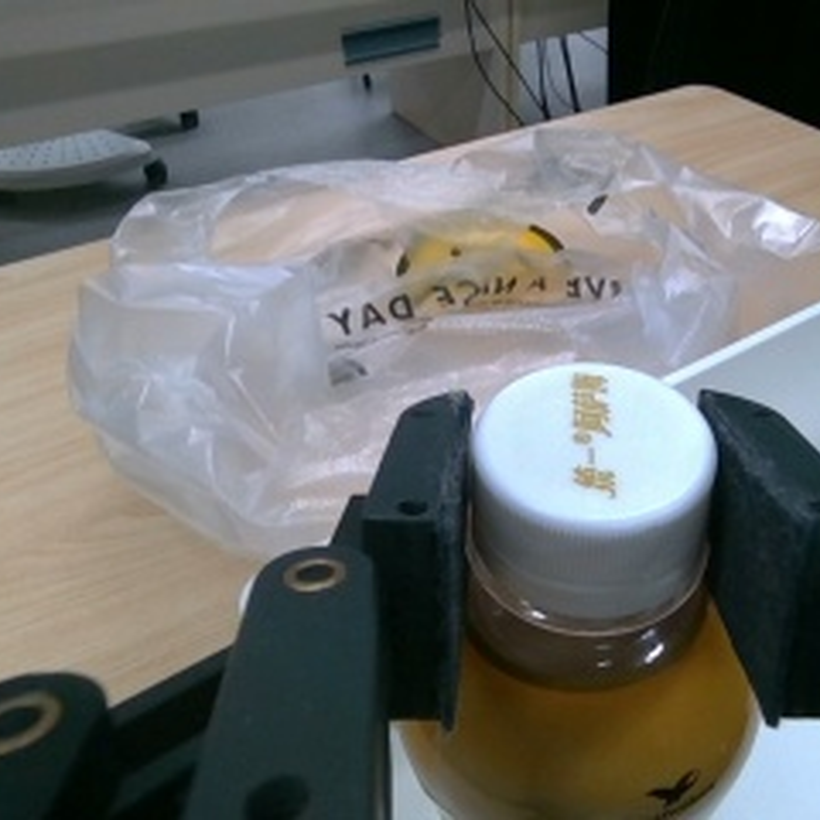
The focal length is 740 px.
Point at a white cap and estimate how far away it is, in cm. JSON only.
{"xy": [592, 452], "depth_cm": 9.1}
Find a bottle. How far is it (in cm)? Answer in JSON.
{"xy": [603, 729], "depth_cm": 9.0}
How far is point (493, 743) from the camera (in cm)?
9.2
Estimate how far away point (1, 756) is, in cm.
5.1
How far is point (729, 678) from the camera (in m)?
0.096
